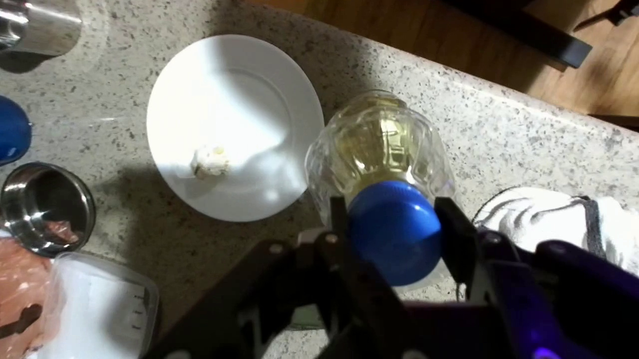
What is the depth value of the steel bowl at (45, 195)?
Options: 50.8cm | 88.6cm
50.8cm
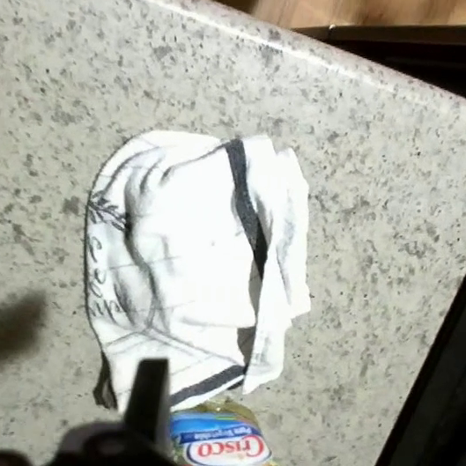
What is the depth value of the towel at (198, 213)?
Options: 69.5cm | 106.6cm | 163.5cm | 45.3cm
45.3cm
